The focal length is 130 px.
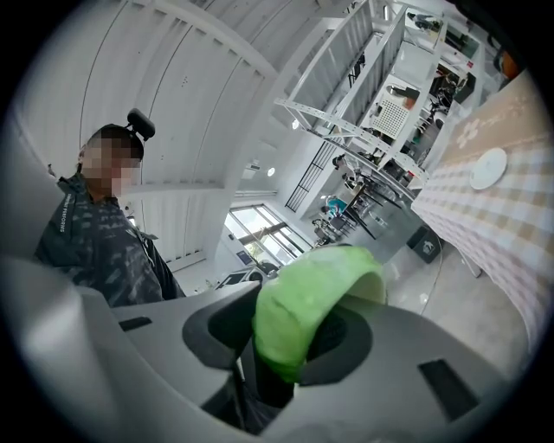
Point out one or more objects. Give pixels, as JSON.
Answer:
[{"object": "cabbage", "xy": [299, 307]}]

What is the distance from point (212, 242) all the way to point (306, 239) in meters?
4.254

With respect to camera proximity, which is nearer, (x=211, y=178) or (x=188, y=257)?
(x=211, y=178)

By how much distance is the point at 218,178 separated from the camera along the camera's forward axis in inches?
79.61

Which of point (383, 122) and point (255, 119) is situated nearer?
point (383, 122)

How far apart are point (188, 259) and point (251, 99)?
10.628 feet

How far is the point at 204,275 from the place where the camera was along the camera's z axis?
248.3 centimetres

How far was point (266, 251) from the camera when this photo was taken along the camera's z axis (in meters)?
4.471

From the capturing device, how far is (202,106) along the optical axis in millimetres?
1118

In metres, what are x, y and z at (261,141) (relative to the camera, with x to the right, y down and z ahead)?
(-0.692, -3.216, 5.062)

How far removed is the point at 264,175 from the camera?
6.621m

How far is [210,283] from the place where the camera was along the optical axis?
2114 mm

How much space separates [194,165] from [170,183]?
409 mm

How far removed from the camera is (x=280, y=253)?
14.639 ft

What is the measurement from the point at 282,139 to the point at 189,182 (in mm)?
5712

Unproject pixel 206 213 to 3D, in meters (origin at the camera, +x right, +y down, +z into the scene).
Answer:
(-1.352, -0.076, 2.283)

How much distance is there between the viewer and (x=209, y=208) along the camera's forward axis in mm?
2234

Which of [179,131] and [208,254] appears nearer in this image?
[179,131]
